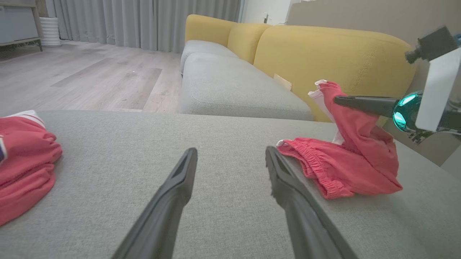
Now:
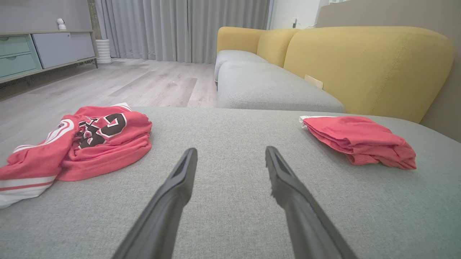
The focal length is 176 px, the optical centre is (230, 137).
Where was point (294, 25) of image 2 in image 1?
[265, 20]
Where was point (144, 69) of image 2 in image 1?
[100, 55]
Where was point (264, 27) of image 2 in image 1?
[236, 18]
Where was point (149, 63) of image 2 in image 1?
[107, 48]
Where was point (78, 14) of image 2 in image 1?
out of view
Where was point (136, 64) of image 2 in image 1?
[91, 49]
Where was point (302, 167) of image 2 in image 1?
[267, 211]
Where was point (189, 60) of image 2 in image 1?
[154, 48]
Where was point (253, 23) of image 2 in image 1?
[224, 13]
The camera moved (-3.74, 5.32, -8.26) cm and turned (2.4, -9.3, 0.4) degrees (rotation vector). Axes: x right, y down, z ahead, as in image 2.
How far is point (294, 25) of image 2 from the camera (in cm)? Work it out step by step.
Match in image 1: (265, 20)
Lens distortion: small
Without the rotation = (265, 20) rotated by (-2.4, 9.3, -0.4) degrees = (294, 25)
Shift in x = 294 − 294 = 0 px, too small to triangulate
Estimated depth ≈ 218.8 cm
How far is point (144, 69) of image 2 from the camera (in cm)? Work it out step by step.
Match in image 1: (100, 55)
Lens distortion: small
Without the rotation = (100, 55) rotated by (-2.4, 9.3, -0.4) degrees = (141, 72)
Shift in x = 141 − 144 = -3 px, too small to triangulate
Estimated depth ≈ 265.9 cm
